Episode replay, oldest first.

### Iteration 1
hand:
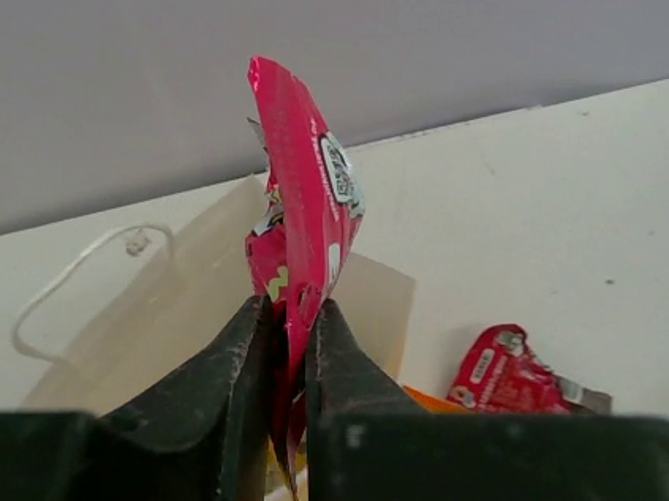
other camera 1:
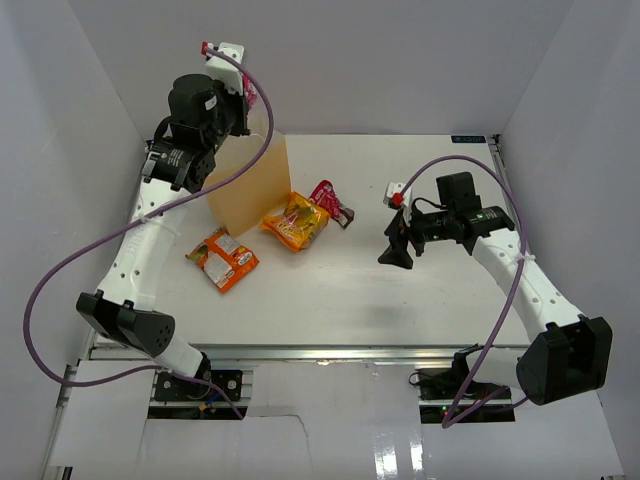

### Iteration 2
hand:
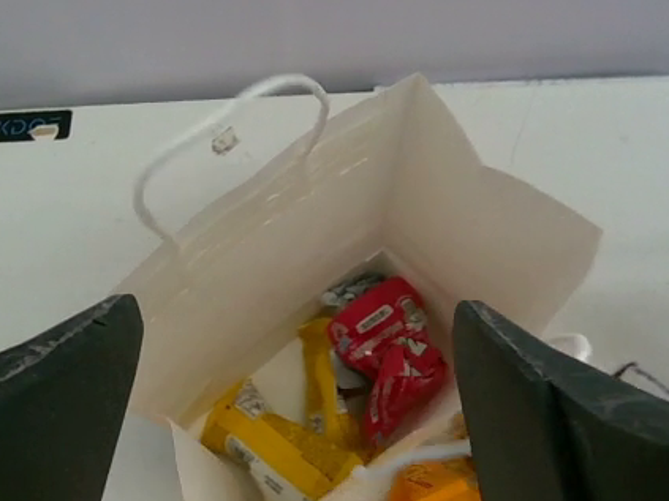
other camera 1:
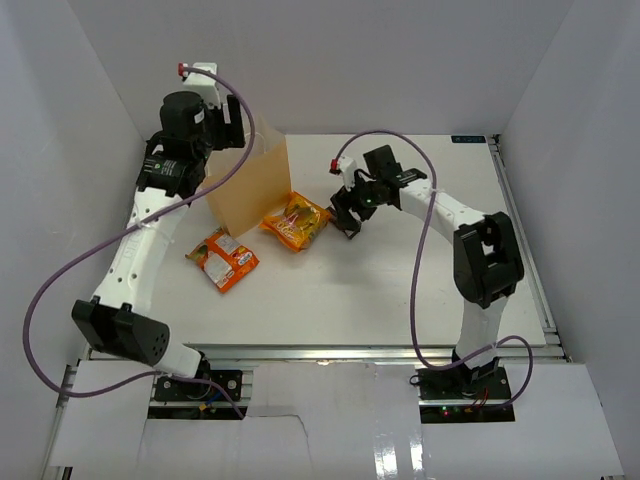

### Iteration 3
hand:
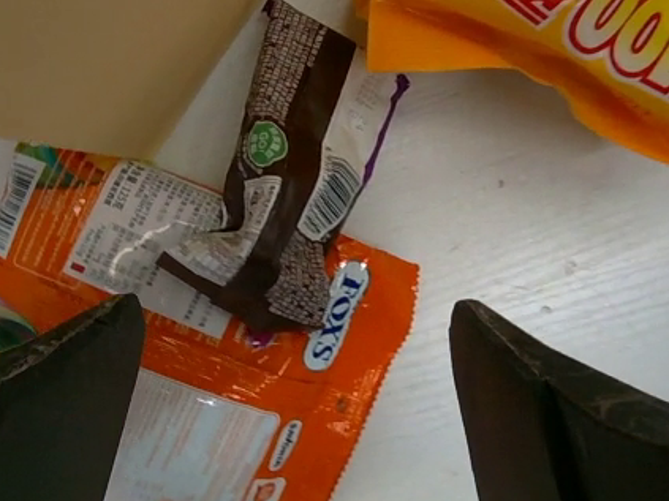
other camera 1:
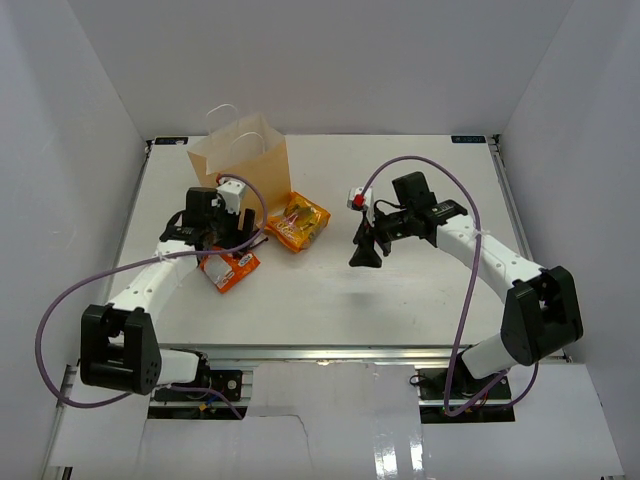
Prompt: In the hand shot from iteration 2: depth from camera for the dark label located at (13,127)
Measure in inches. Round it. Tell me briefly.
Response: Estimated at 24 inches.

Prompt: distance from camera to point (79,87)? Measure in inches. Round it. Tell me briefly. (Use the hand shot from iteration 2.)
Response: It's about 23 inches away.

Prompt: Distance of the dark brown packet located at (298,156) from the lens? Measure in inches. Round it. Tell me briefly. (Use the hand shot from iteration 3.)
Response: Somewhere near 8 inches.

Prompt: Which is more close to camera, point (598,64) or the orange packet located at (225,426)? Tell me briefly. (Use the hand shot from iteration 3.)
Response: Point (598,64) is closest.

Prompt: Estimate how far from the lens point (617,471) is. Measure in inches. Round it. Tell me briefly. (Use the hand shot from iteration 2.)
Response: The camera is 3 inches from point (617,471).

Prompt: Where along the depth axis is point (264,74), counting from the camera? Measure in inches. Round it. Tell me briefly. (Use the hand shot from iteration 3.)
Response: Its depth is about 8 inches.

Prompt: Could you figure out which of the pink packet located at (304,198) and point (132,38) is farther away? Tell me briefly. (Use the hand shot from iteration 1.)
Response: The farther one is point (132,38).

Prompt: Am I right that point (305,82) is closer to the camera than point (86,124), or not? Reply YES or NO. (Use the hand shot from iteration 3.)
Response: NO

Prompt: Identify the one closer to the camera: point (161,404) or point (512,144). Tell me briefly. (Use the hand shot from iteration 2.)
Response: Going with point (161,404).

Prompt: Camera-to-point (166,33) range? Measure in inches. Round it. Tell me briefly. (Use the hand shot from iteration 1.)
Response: The depth is 20 inches.

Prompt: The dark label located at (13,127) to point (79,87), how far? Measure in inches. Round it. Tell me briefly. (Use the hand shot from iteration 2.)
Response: Around 3 inches, point to point.

